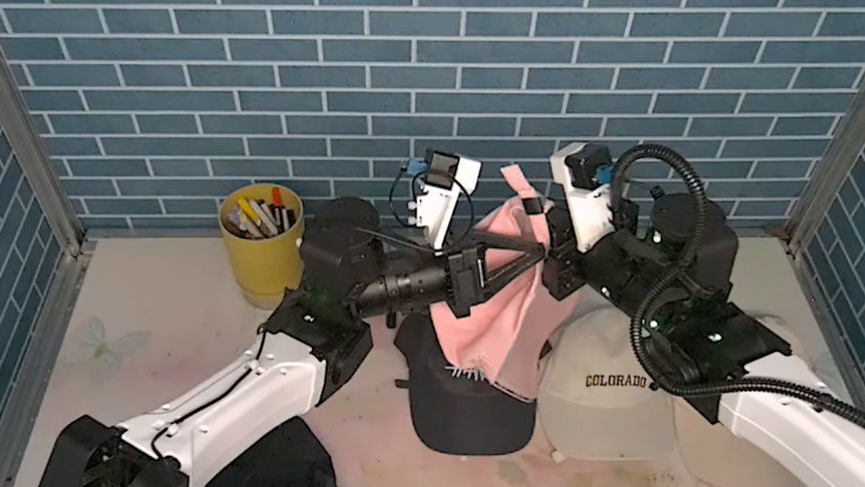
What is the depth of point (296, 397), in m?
0.619
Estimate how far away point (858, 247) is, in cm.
112.5
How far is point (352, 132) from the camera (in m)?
1.117
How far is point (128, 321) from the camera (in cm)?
111.7
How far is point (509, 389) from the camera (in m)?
0.846
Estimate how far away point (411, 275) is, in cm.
69.4
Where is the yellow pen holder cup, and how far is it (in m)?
(259, 247), 1.048 m
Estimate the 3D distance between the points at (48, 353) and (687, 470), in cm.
90.4
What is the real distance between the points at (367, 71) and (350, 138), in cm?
12.2
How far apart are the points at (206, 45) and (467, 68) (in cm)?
34.8
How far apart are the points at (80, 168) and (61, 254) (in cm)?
17.2
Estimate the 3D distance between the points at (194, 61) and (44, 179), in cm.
32.5
